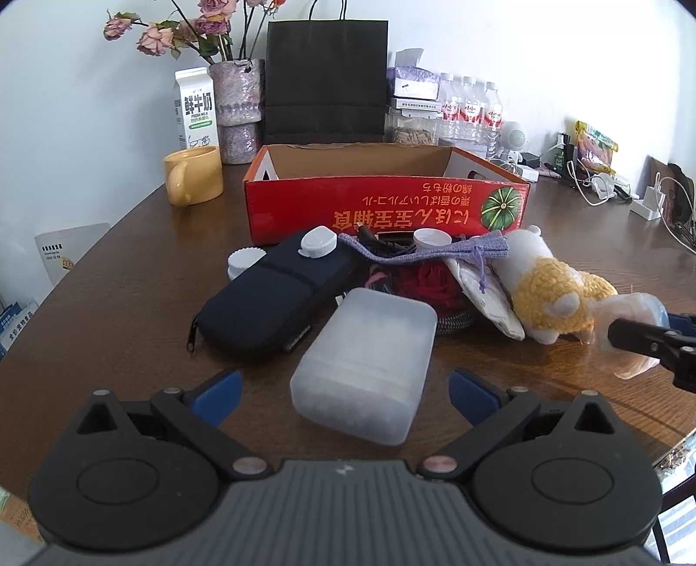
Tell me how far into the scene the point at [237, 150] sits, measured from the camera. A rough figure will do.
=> 0.65 metres.
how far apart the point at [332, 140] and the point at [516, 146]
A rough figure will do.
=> 0.49 metres.
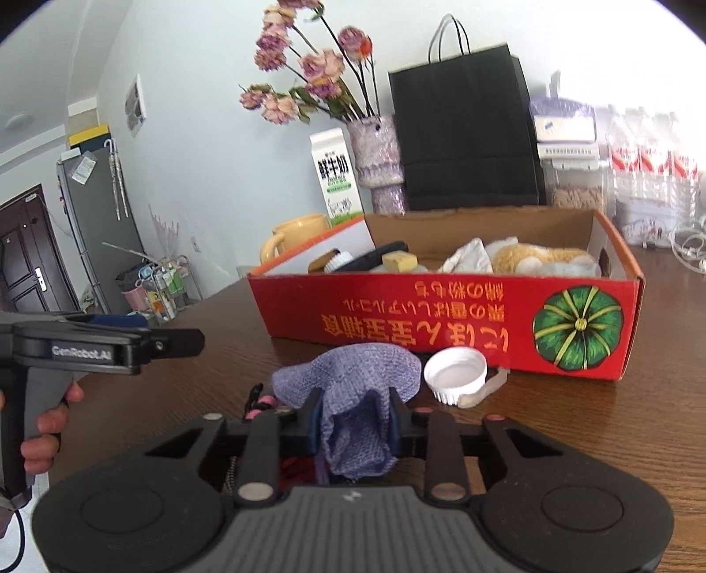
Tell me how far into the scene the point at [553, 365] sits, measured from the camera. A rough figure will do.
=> 0.19 metres.
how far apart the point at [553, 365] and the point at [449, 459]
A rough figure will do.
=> 0.16 metres.
